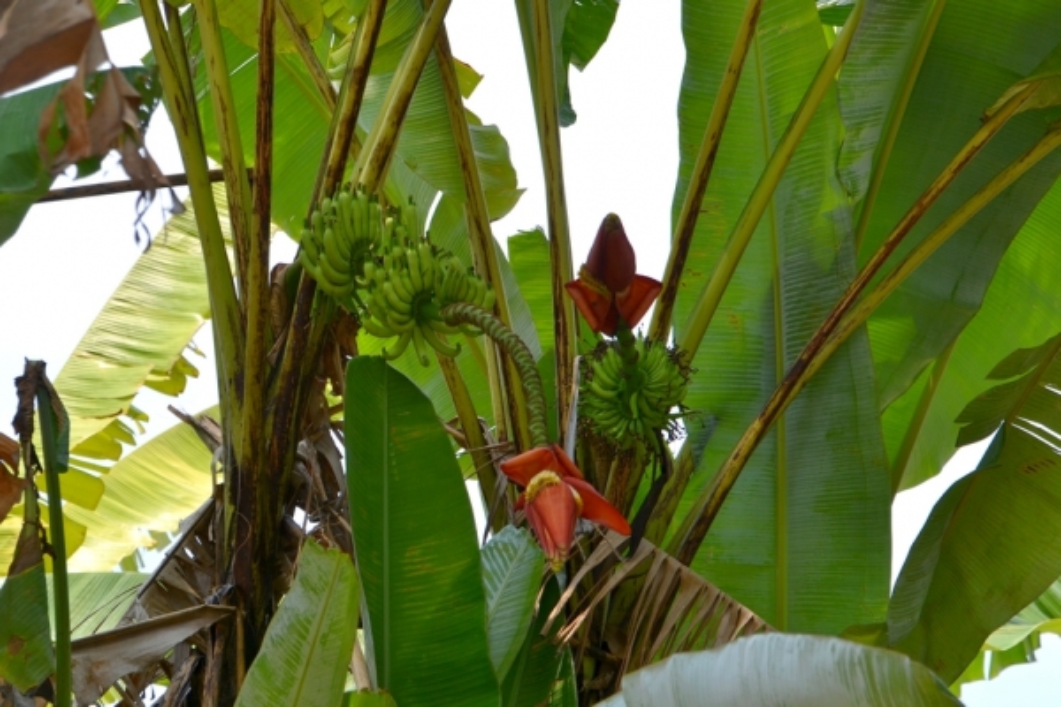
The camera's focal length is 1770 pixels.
Less than 700 cm from the camera: is that where the green banana bunch at x=416, y=296 is? Reply YES or NO.
YES
how much further is the large banana leaf at x=137, y=342 than the dried brown leaf at x=655, y=607 from the cam
~134 cm
Quick one: depth of the plant stalk at x=481, y=237?
~378 cm
Estimate how far from the lens the surface at x=329, y=580 is.
~293 cm
the camera and the surface at x=706, y=456 more than 200 cm apart? Reply YES or NO.
YES
camera to the surface at x=897, y=82 distance pls
~411 cm
What's the depth to the surface at x=25, y=15?
~242 cm
